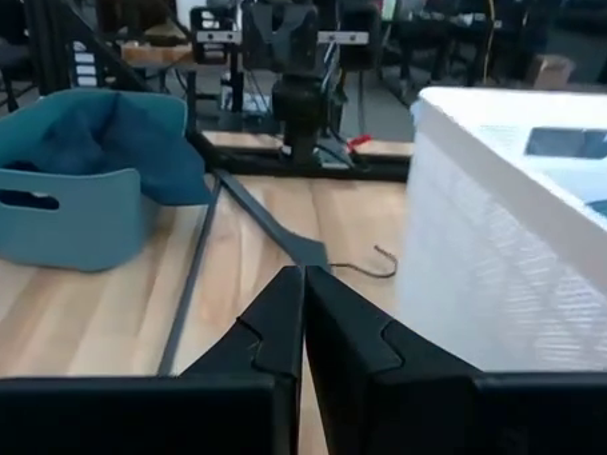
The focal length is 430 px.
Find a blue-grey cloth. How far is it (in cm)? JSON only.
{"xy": [107, 138], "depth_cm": 46.1}
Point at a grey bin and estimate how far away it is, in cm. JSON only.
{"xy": [87, 236], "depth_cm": 41.8}
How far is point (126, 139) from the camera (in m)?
0.46
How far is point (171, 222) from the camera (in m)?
0.55
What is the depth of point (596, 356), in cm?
16.1
